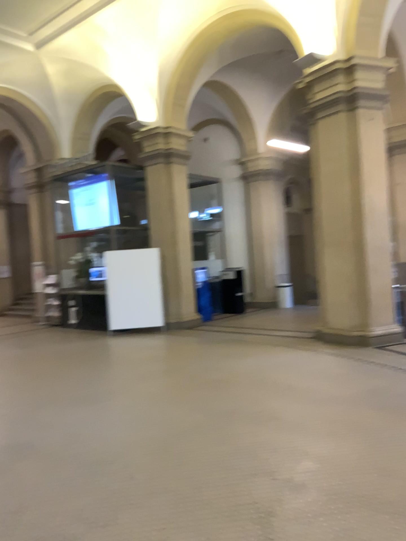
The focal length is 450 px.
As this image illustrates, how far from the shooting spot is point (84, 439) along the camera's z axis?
13.4 ft

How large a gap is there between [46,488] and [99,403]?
1714mm

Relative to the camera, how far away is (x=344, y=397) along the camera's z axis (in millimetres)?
4777

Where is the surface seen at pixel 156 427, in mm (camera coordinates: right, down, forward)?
(-428, 1525, 4254)

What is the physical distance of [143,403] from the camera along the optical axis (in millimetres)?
4879

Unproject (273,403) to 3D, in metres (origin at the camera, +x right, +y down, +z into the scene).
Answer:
(0.73, 1.43, 4.66)

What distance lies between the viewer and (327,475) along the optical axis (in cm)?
320

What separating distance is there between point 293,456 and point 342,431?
0.67 meters

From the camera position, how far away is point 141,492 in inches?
123

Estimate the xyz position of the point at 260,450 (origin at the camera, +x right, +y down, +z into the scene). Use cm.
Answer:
(47, 150, 365)

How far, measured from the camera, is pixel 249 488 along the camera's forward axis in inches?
121

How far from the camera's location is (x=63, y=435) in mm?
4227

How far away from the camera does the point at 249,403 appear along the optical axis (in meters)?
4.68

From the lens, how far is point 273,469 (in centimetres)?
333
